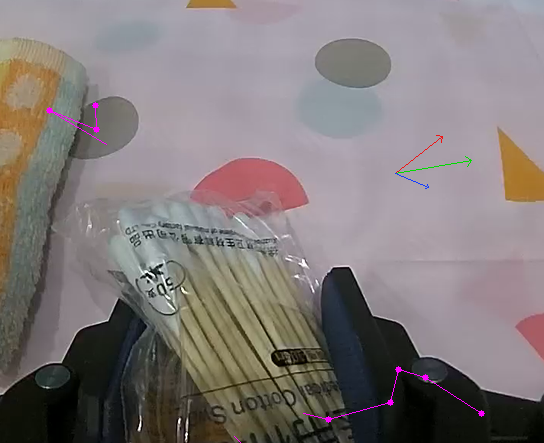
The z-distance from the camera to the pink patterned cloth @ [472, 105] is 16.3 centimeters.
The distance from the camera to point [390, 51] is 18.1 centimeters.
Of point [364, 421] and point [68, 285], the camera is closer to point [364, 421].
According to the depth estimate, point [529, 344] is 11.4 centimeters from the camera.
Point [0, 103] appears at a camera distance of 13.7 centimeters.
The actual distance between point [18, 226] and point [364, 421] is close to 10.3 centimeters.
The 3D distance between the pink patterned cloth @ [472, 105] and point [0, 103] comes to 17.1 centimeters.
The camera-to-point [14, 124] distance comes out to 13.5 centimeters.
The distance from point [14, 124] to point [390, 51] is 14.7 centimeters.
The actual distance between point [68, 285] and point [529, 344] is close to 13.2 centimeters.
